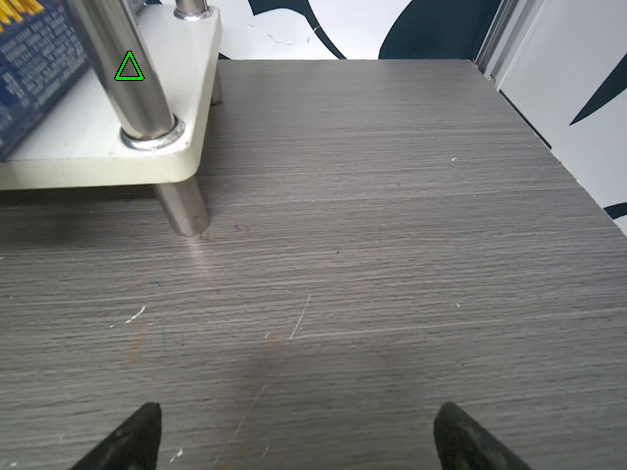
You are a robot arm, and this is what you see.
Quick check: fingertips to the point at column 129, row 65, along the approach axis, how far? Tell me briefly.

Around 7.4cm to go.

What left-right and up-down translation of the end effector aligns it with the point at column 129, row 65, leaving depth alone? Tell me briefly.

Approximately 7.4cm to the left and 10.1cm up.

